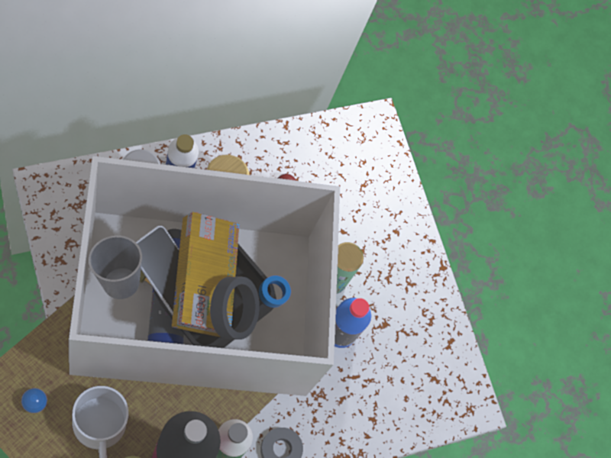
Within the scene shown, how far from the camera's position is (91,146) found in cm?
240.7

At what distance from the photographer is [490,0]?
3.448 metres

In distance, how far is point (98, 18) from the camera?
1931 mm

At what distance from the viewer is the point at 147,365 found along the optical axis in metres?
1.776

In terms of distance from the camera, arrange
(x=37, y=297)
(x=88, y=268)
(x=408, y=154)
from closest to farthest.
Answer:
(x=88, y=268) < (x=408, y=154) < (x=37, y=297)

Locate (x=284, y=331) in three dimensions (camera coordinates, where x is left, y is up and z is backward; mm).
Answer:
(37, -179, -1953)

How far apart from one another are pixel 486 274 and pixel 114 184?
152.0cm

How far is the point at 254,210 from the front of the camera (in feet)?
6.303

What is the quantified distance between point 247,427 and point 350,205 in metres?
0.488

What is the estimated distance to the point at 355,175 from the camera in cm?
209.2

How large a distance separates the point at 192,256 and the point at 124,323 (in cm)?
21.9

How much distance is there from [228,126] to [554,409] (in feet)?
3.958

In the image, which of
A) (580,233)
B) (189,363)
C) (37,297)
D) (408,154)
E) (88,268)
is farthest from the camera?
(580,233)

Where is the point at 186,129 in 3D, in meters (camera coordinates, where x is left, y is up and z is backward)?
(0.261, 0.219, -2.466)

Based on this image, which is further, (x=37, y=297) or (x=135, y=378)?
(x=37, y=297)

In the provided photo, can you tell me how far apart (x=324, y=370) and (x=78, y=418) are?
0.417 m

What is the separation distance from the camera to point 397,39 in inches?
131.19

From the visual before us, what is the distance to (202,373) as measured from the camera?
1.811m

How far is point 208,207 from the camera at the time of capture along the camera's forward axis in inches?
75.51

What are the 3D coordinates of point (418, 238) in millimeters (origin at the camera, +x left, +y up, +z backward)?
(-208, -18, -2070)

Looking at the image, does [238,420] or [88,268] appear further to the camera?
[88,268]

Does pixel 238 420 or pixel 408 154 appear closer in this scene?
pixel 238 420

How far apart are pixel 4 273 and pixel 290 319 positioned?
3.799ft
